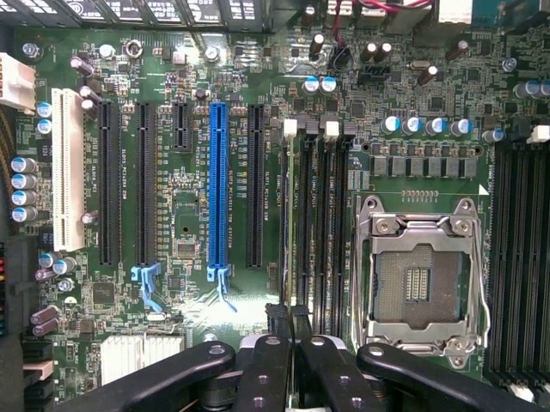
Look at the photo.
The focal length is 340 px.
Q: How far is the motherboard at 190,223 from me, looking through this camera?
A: 7.6 inches
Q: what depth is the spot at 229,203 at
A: 7.6 inches
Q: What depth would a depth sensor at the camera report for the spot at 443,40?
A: 7.2 inches
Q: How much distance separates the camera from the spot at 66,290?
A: 7.6 inches
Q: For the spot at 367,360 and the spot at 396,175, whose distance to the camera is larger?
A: the spot at 396,175
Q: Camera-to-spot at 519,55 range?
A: 7.7 inches
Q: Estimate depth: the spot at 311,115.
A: 7.6 inches
